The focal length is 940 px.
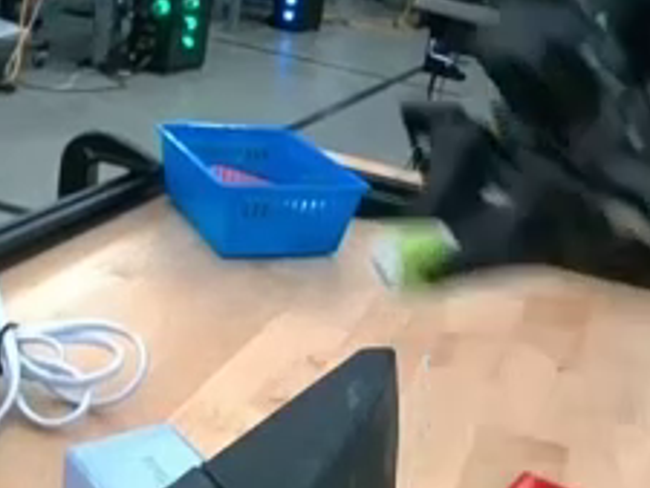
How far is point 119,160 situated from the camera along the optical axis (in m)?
0.753

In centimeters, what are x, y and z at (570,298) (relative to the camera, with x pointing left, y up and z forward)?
(-18.5, -4.2, 68.8)

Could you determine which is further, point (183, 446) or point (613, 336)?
point (613, 336)

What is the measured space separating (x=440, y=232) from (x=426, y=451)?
0.109m

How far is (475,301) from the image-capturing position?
0.657 meters

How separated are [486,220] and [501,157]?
3.9cm

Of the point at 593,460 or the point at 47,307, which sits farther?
the point at 47,307

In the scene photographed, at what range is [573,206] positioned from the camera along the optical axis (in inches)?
16.86

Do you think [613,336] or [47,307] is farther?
[613,336]

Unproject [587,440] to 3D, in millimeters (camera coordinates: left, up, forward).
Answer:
(-142, -106, 492)

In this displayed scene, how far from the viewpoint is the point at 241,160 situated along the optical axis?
773 millimetres

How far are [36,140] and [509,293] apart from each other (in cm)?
298.9

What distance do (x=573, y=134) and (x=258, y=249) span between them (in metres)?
0.286

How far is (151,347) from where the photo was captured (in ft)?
1.752

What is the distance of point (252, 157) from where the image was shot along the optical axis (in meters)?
0.776

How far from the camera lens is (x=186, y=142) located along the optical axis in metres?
0.750

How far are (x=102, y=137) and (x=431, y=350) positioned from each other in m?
0.327

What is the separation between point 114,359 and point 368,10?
509.1 cm

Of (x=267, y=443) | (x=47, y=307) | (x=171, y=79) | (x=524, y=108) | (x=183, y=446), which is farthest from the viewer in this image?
(x=171, y=79)

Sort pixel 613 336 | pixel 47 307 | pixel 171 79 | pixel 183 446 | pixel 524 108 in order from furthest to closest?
pixel 171 79
pixel 613 336
pixel 47 307
pixel 524 108
pixel 183 446

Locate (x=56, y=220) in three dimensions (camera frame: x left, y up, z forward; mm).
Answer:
(174, 16, 657)

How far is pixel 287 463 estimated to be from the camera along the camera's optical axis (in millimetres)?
77

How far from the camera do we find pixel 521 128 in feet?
1.482
